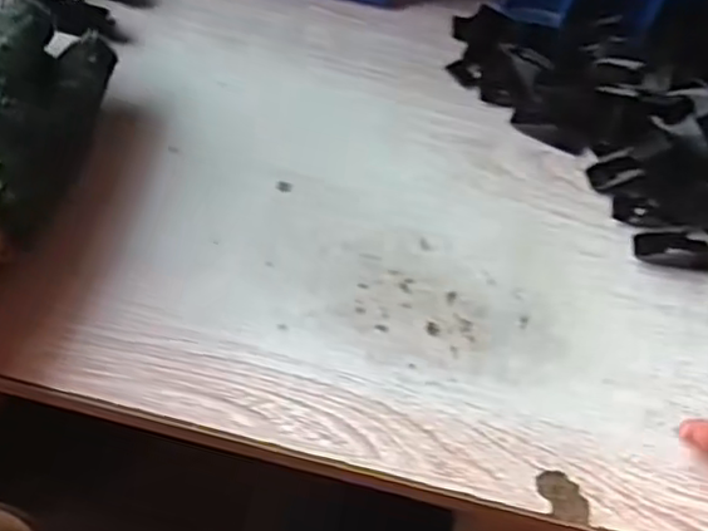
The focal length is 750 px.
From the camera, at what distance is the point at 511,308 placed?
385 mm

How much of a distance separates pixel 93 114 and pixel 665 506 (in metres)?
0.34

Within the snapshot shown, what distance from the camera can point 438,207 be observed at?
412 millimetres

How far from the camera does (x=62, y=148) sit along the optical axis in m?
0.38

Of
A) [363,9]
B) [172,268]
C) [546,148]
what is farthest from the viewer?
[363,9]

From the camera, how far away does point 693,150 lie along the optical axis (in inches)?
15.90

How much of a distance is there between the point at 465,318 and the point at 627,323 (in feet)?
0.28

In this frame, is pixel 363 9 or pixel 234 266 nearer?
pixel 234 266

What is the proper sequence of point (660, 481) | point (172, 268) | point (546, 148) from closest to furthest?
point (660, 481), point (172, 268), point (546, 148)

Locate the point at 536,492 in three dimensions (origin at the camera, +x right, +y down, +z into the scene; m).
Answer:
(0.083, 0.103, 0.341)

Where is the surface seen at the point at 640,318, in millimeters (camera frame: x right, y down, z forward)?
(148, 27, 389)

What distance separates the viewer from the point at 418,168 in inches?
16.63

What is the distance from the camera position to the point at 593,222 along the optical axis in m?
0.41

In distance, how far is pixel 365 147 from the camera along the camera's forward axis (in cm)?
43.0

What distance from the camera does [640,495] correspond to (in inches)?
13.50

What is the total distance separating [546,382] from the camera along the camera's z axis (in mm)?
368

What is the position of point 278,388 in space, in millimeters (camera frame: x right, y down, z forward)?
(-36, 59, 357)

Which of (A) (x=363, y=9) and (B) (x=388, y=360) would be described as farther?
(A) (x=363, y=9)

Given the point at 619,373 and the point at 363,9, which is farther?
the point at 363,9

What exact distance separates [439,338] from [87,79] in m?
0.23

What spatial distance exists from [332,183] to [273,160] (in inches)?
1.43

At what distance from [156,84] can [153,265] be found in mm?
116

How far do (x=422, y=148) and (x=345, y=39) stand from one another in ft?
0.30
